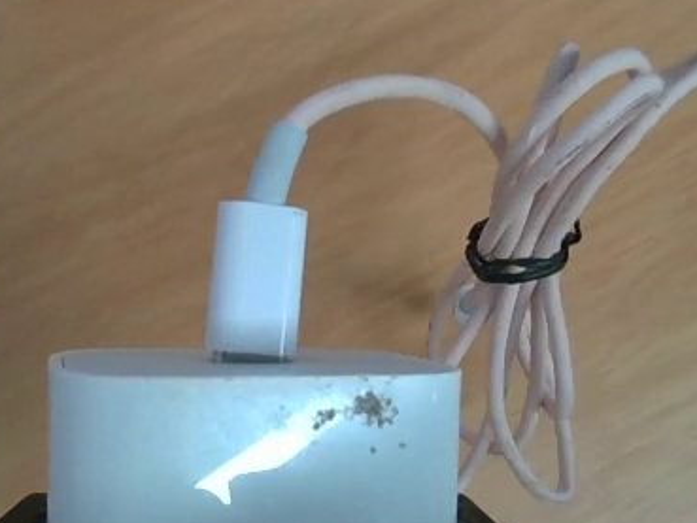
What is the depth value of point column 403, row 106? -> 7.9 inches.
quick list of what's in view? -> white adapter, plugged-in connector, pale pink cable, black tie
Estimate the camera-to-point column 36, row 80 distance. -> 7.4 inches.
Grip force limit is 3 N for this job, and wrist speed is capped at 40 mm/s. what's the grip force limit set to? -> The grip force limit is 3 N.
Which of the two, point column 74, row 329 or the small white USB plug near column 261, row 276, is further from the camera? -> Point column 74, row 329.
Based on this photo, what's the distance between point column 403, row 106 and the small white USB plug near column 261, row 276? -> 5.2 inches.
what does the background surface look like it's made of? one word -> wood
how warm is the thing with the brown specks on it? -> Can't tell its temperature from a photo.
